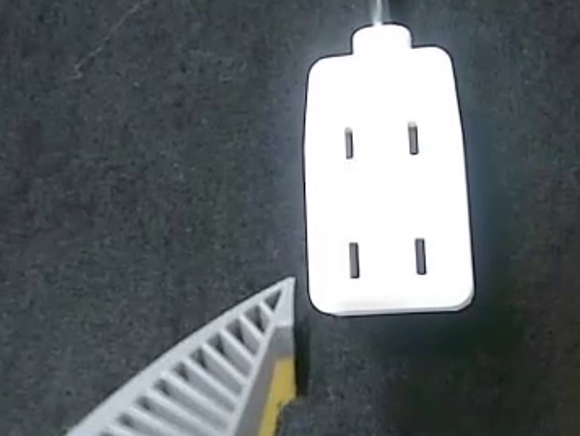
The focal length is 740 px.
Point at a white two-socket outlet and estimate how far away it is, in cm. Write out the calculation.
Position in the image: (384, 153)
Edge pixels: (379, 27), (392, 311)
Size in pixels = √((392 − 379)² + (311 − 27)²) = 284 px
Actual size ≈ 5.6 cm
Distance from the camera = focal length × actual size / size in pixels = 740 × 5.6 / 284 = 14.6 cm
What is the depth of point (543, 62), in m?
0.150
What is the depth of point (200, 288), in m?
0.153
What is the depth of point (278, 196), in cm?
15.3
